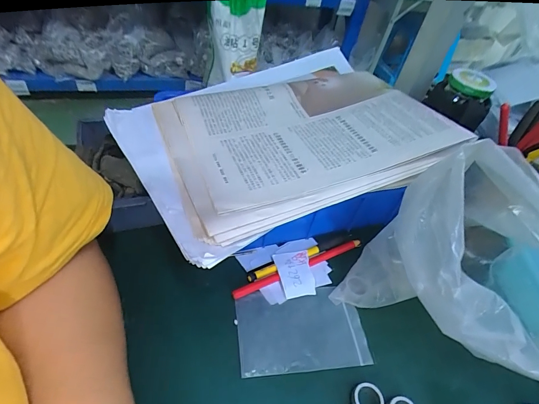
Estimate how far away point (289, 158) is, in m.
0.331
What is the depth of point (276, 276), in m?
0.357
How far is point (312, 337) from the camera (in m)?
0.319
